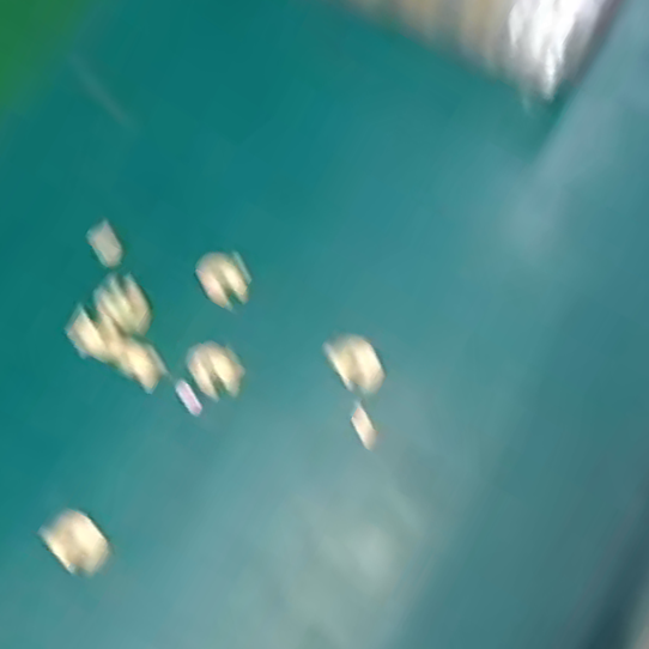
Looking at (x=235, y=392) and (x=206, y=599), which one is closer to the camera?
(x=206, y=599)

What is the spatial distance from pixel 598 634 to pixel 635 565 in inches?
1.24

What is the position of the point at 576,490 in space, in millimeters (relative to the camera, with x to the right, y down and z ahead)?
(105, 69, 321)

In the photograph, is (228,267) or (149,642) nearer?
(149,642)

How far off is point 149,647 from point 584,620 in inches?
6.59

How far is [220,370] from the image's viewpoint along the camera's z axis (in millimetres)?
336

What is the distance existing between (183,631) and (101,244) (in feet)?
0.558

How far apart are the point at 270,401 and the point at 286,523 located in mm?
53

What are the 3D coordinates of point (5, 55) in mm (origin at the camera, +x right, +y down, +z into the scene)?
(-160, -135, 412)

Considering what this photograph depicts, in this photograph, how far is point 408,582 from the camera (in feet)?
0.995

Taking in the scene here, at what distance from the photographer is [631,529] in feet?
1.020

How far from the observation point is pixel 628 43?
0.387m

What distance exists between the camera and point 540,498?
0.318 metres

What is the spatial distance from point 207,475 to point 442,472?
0.096 m

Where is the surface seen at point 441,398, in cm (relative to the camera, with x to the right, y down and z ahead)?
(5.1, 3.2, 34.1)

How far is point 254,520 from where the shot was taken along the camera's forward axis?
0.313 m

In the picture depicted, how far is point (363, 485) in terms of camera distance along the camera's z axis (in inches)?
12.49

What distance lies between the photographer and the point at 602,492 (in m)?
0.319

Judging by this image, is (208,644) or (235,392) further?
(235,392)

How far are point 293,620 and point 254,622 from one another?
15mm

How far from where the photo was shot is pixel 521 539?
309 millimetres
